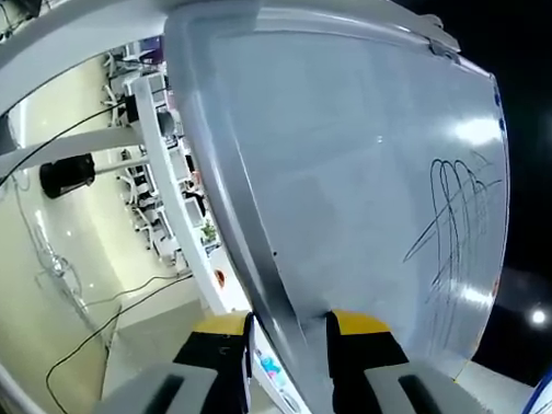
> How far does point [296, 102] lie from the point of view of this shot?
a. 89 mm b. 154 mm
a. 89 mm
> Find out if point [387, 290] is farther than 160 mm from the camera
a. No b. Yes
a. No
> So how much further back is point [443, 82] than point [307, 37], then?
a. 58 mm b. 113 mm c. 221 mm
a. 58 mm
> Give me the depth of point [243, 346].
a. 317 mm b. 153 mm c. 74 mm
c. 74 mm
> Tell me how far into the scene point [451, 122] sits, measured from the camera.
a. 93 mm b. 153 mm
b. 153 mm
